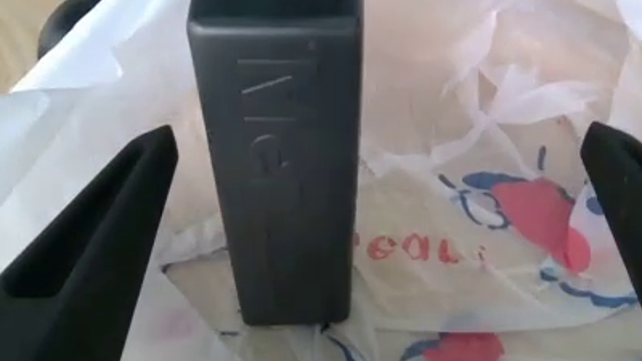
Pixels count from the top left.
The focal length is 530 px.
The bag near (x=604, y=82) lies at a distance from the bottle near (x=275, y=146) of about 0.175m.
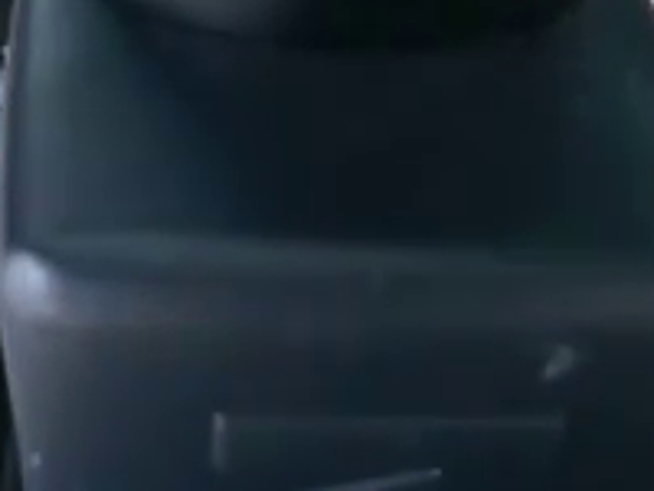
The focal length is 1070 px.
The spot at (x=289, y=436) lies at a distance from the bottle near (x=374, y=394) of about 0.005m.
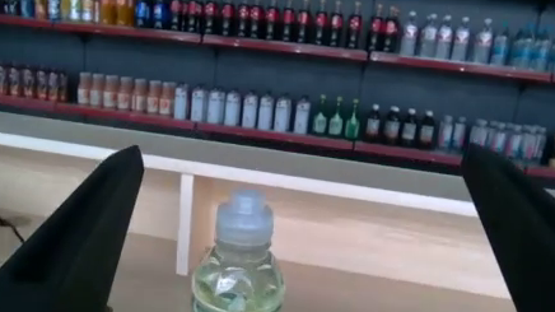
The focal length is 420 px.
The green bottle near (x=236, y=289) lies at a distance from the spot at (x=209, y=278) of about 0.018m.
